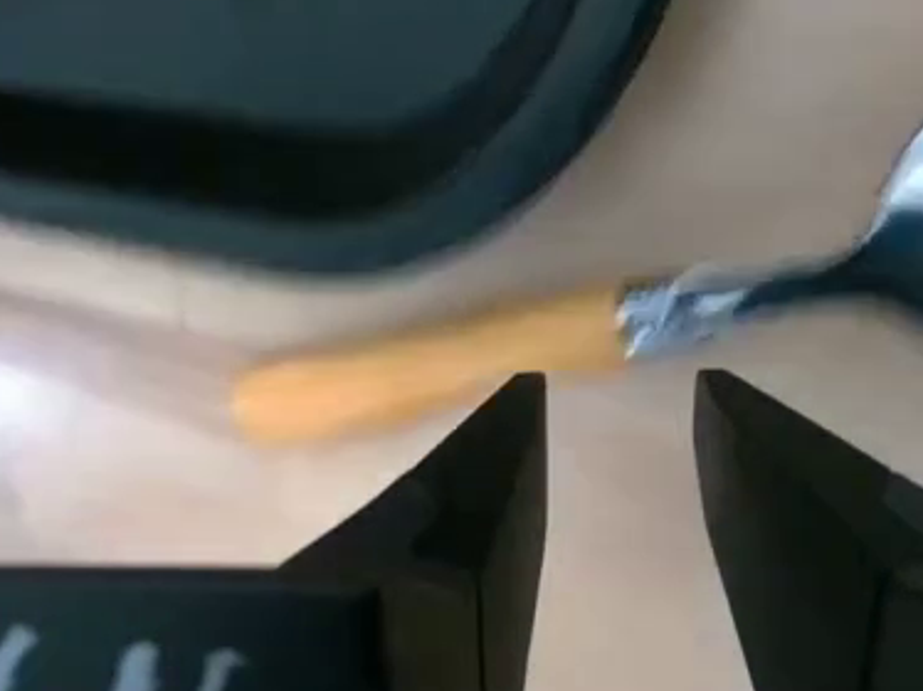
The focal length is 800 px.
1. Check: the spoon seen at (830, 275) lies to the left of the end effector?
No
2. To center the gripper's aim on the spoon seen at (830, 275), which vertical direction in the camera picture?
Up, as the camera sees it.
